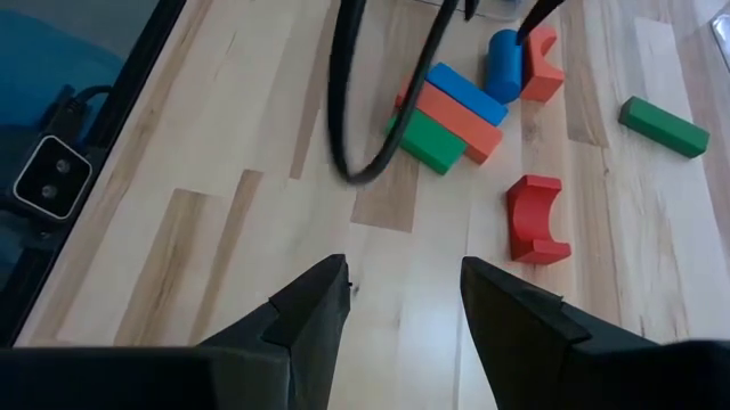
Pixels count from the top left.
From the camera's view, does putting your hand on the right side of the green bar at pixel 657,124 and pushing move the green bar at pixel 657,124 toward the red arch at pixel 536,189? Yes.
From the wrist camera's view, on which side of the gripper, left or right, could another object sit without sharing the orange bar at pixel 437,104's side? Left.
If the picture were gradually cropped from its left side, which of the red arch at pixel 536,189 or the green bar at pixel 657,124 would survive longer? The green bar.
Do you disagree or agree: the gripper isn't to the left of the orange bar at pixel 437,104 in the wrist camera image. Disagree.
